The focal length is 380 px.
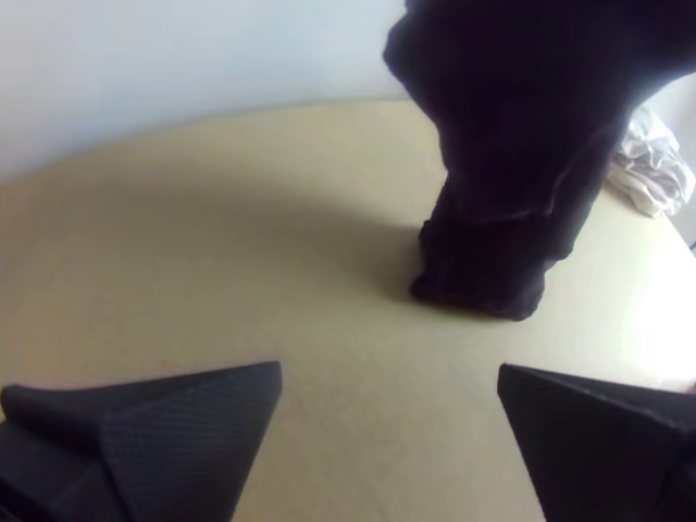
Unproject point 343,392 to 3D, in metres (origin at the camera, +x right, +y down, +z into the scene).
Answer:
(-0.006, 0.116, 0.321)

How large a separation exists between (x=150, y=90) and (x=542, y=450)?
657 millimetres

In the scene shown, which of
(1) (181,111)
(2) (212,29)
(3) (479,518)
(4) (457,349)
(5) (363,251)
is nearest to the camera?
(3) (479,518)

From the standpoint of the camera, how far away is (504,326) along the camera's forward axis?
15.03 inches

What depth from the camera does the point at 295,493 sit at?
264mm

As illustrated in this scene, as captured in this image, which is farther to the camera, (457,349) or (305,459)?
(457,349)

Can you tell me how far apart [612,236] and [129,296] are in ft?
2.244

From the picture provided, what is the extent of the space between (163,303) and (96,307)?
0.081 m

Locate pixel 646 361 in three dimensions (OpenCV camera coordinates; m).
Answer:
(0.405, 0.135, 0.380)

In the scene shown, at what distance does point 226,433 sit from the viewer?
0.077 meters

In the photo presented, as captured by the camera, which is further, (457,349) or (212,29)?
(212,29)

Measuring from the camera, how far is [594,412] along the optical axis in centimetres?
5.7

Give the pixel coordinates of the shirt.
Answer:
(535, 119)

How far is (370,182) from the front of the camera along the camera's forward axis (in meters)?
0.472

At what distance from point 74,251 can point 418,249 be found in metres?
0.406

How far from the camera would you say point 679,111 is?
113.6cm

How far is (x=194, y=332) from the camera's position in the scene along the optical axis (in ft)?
1.081

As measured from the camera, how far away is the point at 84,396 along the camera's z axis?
0.052m
